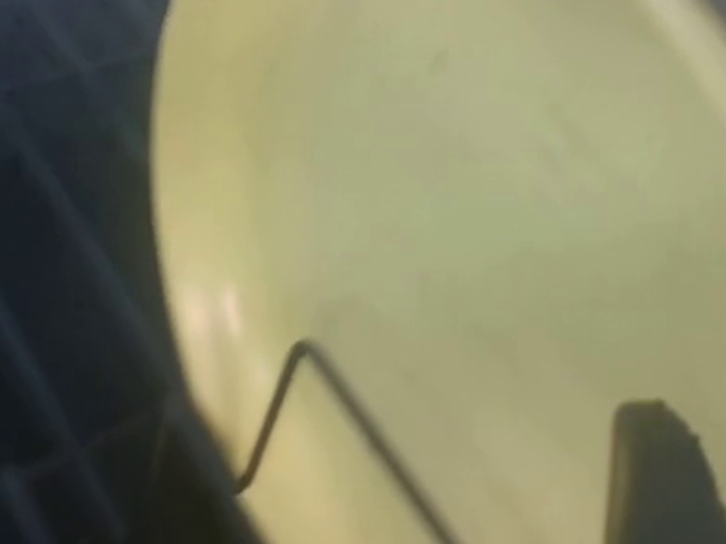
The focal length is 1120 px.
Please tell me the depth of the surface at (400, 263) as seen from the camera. About 228mm from the camera.
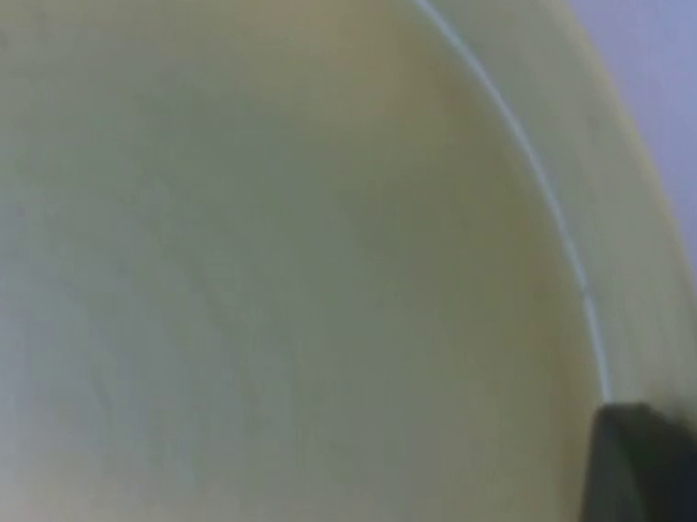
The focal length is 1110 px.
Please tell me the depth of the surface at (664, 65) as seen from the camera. About 162mm from the camera.
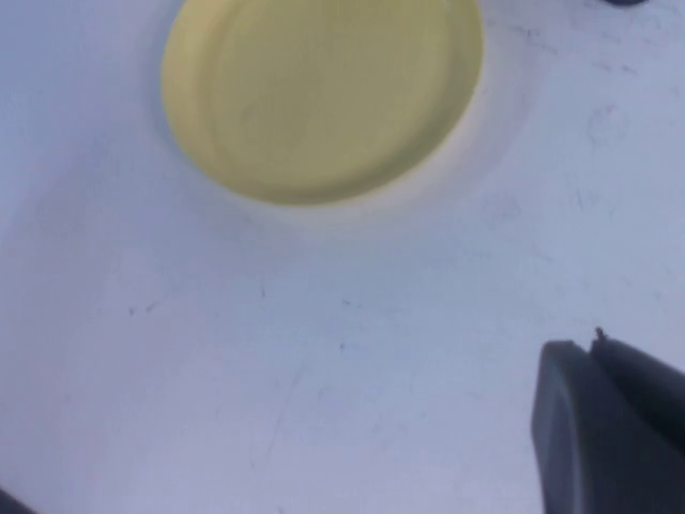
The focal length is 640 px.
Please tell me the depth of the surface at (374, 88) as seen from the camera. About 384mm from the camera.
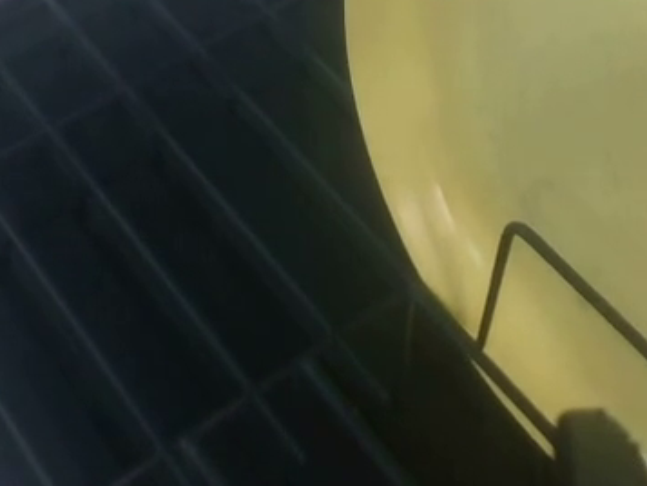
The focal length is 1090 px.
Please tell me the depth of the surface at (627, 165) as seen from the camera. About 243mm from the camera.
